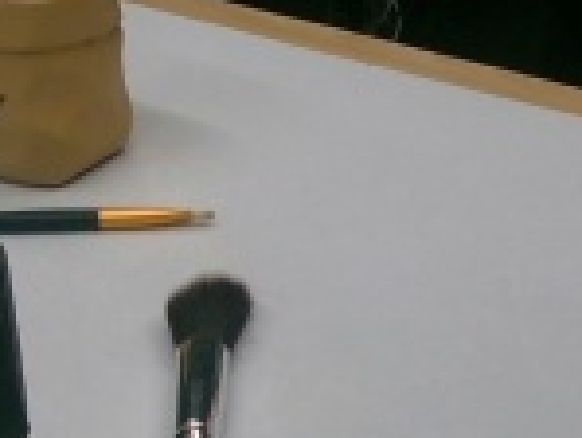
depth of pixel (x=580, y=428) (centimeters): 23.9
range to pixel (x=298, y=217) (centimeters): 34.4
closer one (pixel (x=474, y=314), pixel (x=177, y=29)): pixel (x=474, y=314)
pixel (x=173, y=291) camera distance (centimeters): 29.7
